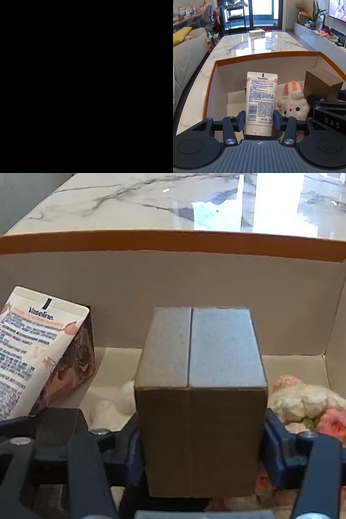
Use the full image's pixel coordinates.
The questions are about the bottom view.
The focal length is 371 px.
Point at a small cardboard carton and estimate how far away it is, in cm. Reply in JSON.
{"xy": [201, 392], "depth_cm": 10.2}
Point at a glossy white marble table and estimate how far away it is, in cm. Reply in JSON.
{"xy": [213, 195], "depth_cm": 57.6}
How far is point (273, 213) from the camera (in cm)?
52.9
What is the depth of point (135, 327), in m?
0.294
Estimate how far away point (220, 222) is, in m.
0.502
